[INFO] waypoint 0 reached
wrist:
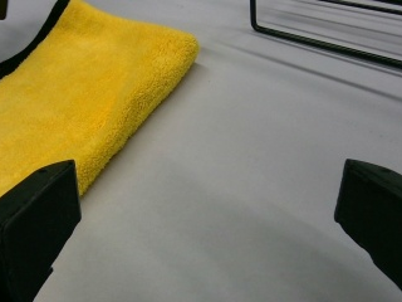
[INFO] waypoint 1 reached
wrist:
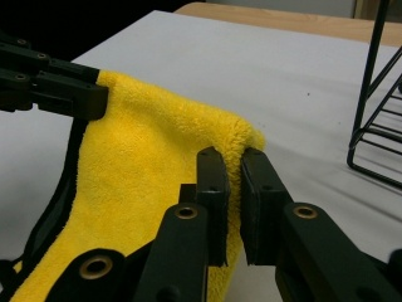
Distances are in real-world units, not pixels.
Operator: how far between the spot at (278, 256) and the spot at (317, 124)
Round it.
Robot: Approximately 0.20 m
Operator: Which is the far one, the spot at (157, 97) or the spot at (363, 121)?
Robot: The spot at (363, 121)
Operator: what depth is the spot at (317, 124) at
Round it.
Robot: Approximately 0.25 m
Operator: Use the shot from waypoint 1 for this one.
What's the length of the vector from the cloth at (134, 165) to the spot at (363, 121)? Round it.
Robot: Approximately 0.20 m
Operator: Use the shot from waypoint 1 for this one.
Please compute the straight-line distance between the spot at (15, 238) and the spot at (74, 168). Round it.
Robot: Approximately 0.11 m
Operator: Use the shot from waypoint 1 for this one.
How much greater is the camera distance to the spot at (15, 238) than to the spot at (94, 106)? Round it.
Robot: Approximately 0.07 m
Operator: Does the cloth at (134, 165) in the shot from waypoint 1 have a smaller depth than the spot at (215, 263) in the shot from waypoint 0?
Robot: No
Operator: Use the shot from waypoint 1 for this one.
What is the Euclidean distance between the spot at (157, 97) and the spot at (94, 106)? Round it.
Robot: Approximately 0.05 m
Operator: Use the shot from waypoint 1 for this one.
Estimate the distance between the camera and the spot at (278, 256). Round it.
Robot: Approximately 0.07 m
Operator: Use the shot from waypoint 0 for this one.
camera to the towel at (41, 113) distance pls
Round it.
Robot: Approximately 0.18 m
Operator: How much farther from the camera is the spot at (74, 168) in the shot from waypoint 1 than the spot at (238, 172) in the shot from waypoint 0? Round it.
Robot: 0.04 m
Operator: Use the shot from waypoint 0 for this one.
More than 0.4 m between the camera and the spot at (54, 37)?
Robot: No
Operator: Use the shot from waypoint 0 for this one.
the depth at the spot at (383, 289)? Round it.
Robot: Approximately 0.11 m
